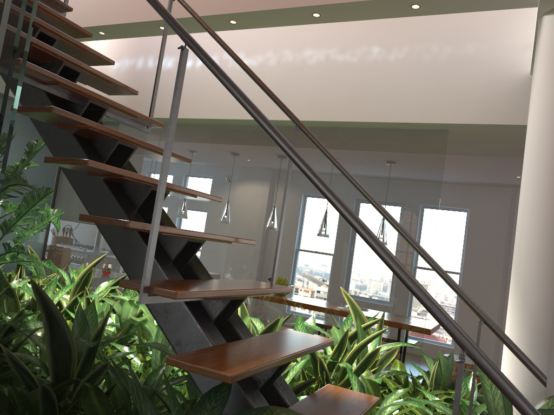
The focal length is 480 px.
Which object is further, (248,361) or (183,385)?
(183,385)

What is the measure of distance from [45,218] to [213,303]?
6.73 feet

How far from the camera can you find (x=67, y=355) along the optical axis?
177cm

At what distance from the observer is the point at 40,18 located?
8.07ft

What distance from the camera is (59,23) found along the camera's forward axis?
8.18 ft

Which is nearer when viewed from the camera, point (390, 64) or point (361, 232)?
point (361, 232)

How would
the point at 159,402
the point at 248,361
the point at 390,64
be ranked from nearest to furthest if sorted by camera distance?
the point at 248,361 < the point at 159,402 < the point at 390,64

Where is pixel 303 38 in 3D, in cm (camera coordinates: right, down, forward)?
(20, -126, 357)

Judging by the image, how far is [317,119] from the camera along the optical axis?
343 cm

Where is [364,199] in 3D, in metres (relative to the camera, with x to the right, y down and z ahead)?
(0.62, -0.06, 3.36)

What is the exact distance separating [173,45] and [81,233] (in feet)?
6.30

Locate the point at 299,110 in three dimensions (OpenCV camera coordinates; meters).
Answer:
(0.16, -0.71, 3.51)

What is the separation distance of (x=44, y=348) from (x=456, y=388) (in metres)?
1.83

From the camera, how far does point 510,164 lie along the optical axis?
496 centimetres

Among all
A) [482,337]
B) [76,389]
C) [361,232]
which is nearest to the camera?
[361,232]

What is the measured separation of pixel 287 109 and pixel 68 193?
328 centimetres

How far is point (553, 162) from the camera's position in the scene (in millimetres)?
2038

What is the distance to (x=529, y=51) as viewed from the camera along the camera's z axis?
290 cm

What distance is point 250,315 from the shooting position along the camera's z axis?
3613 mm

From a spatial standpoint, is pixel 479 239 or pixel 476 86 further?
pixel 479 239

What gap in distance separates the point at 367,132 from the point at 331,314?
1.31 m

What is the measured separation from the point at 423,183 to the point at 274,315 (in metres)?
1.42

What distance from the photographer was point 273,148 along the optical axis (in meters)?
3.72
